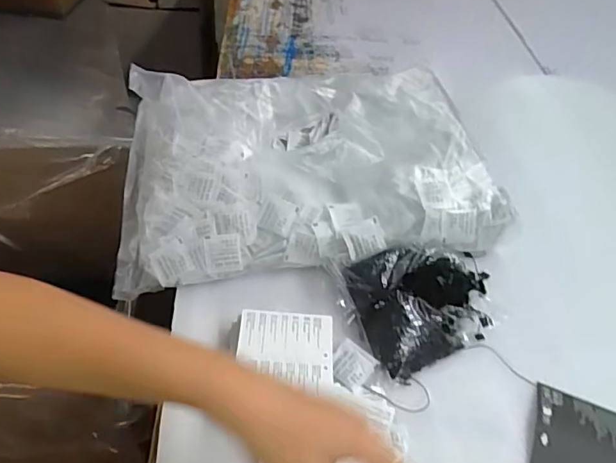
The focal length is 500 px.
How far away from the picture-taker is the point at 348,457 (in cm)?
30.6

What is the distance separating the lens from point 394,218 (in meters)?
0.574

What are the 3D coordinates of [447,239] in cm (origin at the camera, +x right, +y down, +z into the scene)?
(15.8, 0.9, 58.0)

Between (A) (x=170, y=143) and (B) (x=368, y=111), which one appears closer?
(A) (x=170, y=143)

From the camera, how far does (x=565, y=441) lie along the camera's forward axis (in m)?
0.471

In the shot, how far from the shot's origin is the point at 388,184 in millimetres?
592

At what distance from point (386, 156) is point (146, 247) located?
316 millimetres

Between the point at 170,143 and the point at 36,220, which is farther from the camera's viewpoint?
the point at 36,220

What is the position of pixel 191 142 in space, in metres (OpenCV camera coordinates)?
(-0.142, -0.108, 0.594)

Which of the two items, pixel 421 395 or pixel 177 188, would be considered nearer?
pixel 421 395

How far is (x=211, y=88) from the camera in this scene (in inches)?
27.80

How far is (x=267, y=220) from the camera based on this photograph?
0.550 metres

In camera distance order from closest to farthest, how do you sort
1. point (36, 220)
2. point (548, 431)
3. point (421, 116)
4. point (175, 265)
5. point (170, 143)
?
1. point (548, 431)
2. point (175, 265)
3. point (170, 143)
4. point (421, 116)
5. point (36, 220)

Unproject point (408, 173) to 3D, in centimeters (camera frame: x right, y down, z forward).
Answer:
(11.9, -6.9, 59.7)

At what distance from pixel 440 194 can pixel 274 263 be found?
0.207 meters

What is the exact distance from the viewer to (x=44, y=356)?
0.309 m

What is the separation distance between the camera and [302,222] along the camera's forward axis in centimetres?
55.2

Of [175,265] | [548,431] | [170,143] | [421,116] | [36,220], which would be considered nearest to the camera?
[548,431]

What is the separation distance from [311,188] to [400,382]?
23.0 centimetres

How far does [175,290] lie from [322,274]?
16.5 centimetres

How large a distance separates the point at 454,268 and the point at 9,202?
866 millimetres

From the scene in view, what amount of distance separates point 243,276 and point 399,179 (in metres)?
0.215

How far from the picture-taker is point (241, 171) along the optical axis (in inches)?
22.46
